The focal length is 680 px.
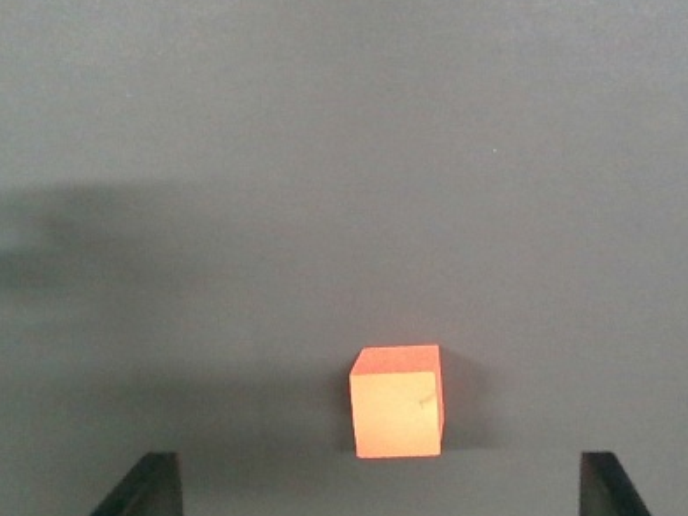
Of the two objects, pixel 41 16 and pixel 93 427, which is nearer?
pixel 41 16

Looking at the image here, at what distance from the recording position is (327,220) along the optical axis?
1.729ft

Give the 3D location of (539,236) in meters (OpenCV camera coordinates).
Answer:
(0.147, -0.017, 0.499)

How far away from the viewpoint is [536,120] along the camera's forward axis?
1.590 ft

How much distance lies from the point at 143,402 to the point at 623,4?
488 millimetres

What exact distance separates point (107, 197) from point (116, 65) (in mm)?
103

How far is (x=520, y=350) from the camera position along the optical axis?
1.696 ft

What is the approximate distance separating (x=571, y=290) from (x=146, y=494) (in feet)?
1.374

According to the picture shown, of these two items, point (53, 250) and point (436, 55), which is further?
point (53, 250)

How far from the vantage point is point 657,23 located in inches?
18.00

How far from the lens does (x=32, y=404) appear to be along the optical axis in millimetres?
603

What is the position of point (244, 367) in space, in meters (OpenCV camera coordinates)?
(-0.079, 0.088, 0.561)

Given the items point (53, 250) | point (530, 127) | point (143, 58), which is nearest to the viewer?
point (530, 127)

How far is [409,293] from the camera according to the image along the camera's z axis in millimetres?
525

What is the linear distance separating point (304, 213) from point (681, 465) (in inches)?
13.94

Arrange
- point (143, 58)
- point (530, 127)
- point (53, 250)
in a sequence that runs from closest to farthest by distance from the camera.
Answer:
point (530, 127)
point (143, 58)
point (53, 250)

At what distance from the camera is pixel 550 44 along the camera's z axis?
1.553 feet

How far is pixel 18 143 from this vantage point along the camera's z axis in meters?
0.564

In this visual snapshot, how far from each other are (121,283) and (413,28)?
1.005 feet

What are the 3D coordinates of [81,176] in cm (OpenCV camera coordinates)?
(-20.7, -6.5, 55.9)

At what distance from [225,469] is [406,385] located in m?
0.196

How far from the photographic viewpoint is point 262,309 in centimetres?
55.0
